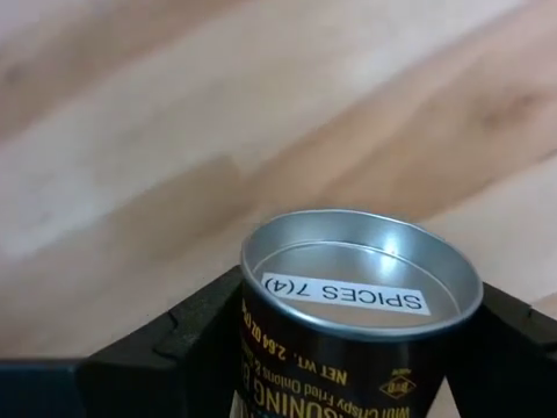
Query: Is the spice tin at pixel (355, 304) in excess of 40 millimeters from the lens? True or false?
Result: true
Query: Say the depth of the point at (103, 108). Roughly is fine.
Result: roughly 89 millimeters
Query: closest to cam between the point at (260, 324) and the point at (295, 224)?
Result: the point at (260, 324)
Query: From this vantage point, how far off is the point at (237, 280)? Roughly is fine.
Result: roughly 92 millimeters
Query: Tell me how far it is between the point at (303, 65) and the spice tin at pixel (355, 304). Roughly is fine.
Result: roughly 54 millimeters
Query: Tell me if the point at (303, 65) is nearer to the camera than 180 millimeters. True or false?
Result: true
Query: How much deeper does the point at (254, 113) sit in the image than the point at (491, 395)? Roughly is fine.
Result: roughly 21 millimeters
